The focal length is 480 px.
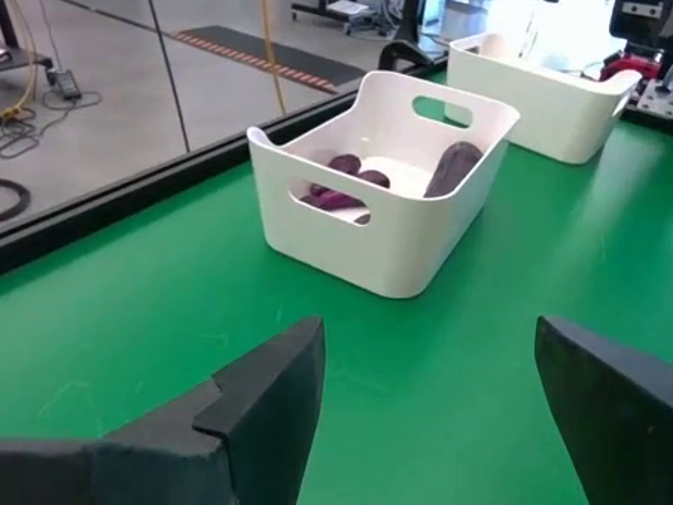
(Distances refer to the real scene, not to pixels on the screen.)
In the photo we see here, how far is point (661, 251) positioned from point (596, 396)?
0.377 meters

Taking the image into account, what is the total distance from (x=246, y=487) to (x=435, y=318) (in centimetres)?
24.9

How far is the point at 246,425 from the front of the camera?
0.213ft

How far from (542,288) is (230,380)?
0.995ft

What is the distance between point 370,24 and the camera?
4602 millimetres

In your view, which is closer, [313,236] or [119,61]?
[313,236]

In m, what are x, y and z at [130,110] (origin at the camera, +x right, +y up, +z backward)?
(-1.083, 0.748, -2.683)

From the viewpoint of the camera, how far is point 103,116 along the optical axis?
258.4cm

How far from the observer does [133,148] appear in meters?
2.346

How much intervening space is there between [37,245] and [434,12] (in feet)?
16.274

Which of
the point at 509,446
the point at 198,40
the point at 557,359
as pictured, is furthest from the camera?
the point at 198,40

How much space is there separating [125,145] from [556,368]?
2549mm

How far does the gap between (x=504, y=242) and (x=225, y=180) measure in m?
0.237

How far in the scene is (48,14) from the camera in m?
3.969

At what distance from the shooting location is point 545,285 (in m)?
0.332

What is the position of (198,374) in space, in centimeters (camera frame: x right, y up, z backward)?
(-7.2, -6.4, -26.1)

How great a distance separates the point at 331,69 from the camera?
3.521 m

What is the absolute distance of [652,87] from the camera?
2.219ft

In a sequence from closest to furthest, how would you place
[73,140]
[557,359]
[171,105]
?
[557,359] → [73,140] → [171,105]

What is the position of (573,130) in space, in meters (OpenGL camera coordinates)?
(0.244, 0.126, -0.474)

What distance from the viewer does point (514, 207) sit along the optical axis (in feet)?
1.369

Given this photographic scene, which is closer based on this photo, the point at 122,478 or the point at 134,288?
the point at 122,478

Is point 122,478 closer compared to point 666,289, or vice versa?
point 122,478
